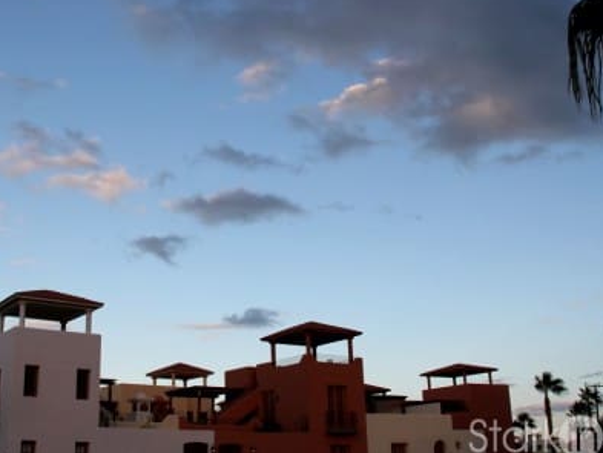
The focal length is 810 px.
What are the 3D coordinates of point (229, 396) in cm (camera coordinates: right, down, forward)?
(-408, 958, 4565)

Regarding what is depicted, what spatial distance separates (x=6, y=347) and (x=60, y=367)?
225 centimetres

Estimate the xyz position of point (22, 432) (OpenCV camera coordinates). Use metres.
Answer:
(-10.55, 7.77, 30.15)

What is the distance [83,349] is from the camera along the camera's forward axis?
3257 cm

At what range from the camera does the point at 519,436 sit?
54.5 m

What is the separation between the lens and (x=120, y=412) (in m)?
49.3

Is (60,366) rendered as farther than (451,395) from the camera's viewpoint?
No

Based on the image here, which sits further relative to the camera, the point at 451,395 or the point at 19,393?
the point at 451,395

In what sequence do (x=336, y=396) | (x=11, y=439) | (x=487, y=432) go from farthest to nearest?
1. (x=487, y=432)
2. (x=336, y=396)
3. (x=11, y=439)

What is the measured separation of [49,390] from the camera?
1228 inches

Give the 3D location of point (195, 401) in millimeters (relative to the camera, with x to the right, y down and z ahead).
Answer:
(-7436, 12235, 56613)

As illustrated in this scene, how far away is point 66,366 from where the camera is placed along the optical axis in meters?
32.0

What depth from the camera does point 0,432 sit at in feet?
101

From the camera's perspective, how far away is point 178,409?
5555cm

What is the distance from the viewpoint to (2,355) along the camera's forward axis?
31739 millimetres

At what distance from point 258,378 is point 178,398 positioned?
1469 cm

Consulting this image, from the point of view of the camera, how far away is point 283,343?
43.4 metres

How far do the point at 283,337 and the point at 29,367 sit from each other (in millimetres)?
14785

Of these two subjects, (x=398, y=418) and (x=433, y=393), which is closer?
(x=398, y=418)

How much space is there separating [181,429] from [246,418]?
19.3 ft

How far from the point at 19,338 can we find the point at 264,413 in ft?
50.8

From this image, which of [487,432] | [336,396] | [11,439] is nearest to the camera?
[11,439]

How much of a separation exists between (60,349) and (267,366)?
14.1m
